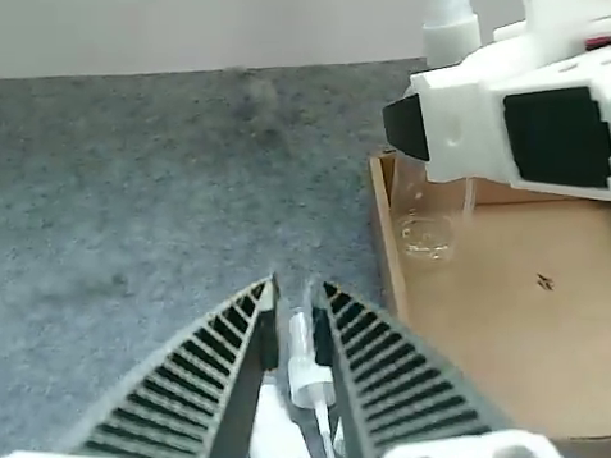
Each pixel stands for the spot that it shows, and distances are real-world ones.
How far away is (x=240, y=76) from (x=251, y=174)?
4.41 inches

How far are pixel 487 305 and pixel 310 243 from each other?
3.77 inches

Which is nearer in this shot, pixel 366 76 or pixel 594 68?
pixel 594 68

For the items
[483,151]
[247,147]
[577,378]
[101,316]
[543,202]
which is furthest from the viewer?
[247,147]

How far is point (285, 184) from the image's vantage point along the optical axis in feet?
1.14

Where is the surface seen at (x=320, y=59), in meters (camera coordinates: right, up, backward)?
(0.012, 0.129, -0.435)

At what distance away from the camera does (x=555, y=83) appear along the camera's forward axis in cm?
13.5

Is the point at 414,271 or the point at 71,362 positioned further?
the point at 414,271

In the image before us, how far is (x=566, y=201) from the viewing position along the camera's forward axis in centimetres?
33.2

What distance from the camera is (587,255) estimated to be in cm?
30.4

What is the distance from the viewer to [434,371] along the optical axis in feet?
0.32

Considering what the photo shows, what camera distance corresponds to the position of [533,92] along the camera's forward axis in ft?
0.47

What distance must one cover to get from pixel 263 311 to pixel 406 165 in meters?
0.19

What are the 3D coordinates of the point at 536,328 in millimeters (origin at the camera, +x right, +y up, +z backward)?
(108, -46, -275)

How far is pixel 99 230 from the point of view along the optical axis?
0.33 meters

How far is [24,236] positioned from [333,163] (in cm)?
18.4

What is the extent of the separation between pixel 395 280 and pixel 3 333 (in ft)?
0.62

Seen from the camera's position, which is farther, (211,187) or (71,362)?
(211,187)

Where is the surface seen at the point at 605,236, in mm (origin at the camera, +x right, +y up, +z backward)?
(161, -4, -313)

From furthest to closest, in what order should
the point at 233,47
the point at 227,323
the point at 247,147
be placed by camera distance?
the point at 233,47
the point at 247,147
the point at 227,323

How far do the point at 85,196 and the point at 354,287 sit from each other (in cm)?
17.1

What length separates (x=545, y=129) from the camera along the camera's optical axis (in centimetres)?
14.2

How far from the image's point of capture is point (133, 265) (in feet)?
1.01
